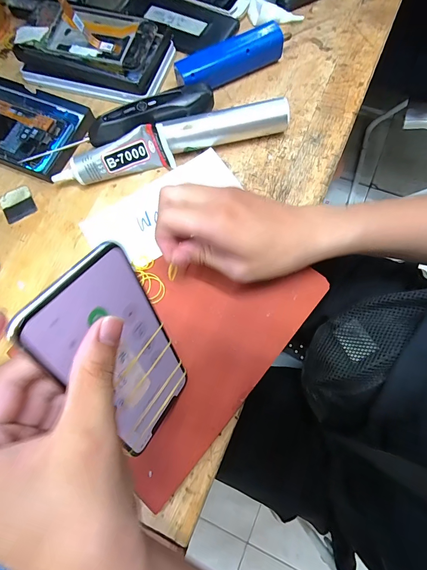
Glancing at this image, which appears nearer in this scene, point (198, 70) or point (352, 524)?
point (352, 524)

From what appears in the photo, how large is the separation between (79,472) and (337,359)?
27.9cm

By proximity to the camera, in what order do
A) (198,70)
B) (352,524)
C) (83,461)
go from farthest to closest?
(198,70) → (352,524) → (83,461)

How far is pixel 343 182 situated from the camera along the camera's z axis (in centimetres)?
118.1

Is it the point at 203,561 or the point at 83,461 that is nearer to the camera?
the point at 83,461

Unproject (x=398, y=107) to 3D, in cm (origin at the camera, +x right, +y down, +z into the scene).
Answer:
(70.4, -67.4, 117.5)

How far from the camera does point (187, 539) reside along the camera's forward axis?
251 millimetres

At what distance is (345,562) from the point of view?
1.280 ft

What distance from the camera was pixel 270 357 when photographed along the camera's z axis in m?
0.277

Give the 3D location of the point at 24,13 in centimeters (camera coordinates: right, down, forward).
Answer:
(-26.3, -37.8, 43.1)

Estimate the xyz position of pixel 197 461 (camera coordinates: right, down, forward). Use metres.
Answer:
(-0.014, 0.150, 0.262)

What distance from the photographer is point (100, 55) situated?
36.7cm

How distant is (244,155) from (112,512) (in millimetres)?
339

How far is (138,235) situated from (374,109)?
1.357 metres

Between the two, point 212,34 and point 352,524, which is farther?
point 212,34

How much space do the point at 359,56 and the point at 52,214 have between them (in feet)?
1.374

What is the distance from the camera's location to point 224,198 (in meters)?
0.238

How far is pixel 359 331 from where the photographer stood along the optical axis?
1.124ft

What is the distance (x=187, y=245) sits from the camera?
10.09 inches

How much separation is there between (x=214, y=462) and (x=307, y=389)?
13.5 centimetres

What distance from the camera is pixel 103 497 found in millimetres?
137

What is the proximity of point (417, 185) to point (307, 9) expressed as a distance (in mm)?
967

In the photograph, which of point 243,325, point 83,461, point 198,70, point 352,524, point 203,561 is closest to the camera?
point 83,461
